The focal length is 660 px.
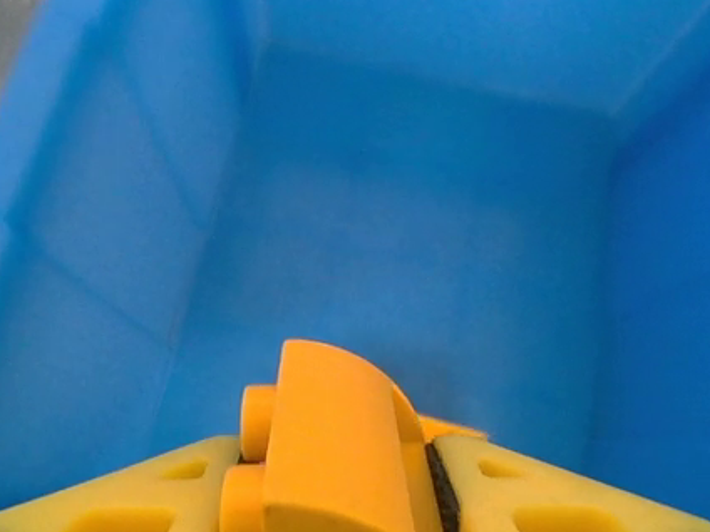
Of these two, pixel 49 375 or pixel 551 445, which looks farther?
pixel 551 445

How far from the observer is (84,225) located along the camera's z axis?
0.396 feet

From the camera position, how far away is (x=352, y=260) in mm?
209

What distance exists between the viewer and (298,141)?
0.718ft

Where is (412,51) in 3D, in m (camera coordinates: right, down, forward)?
(0.019, -0.072, 0.216)

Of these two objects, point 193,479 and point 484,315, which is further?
point 484,315

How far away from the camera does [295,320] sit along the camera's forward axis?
202 millimetres

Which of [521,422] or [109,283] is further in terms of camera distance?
[521,422]

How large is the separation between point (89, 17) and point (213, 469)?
0.076 metres

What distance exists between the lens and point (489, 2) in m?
0.188

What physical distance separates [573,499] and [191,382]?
0.462 ft

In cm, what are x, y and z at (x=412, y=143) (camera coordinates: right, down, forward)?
(1.9, -4.2, 22.1)

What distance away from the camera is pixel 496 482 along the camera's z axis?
77 mm

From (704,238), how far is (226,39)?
0.135m

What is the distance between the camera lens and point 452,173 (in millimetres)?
219

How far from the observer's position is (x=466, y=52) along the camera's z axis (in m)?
0.211

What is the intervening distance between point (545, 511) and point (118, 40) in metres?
0.103

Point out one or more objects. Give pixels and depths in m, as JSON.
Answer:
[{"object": "orange rounded brick", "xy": [325, 414], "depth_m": 0.077}]
